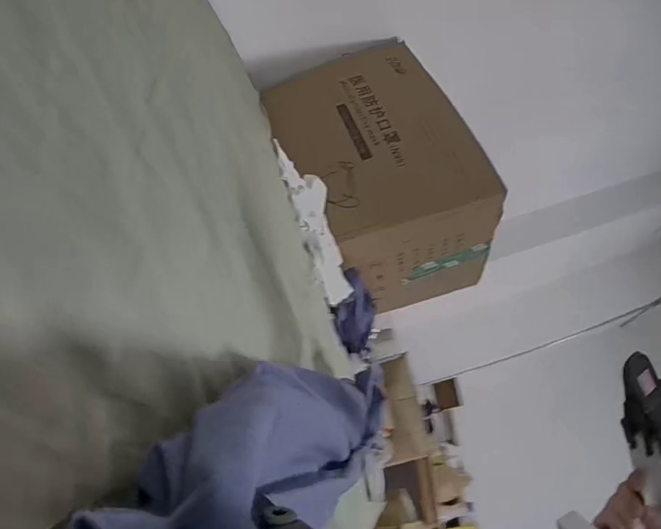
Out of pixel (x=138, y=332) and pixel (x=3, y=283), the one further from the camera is pixel (x=138, y=332).
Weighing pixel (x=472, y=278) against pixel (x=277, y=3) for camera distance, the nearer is pixel (x=277, y=3).
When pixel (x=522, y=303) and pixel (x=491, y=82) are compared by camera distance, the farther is pixel (x=522, y=303).
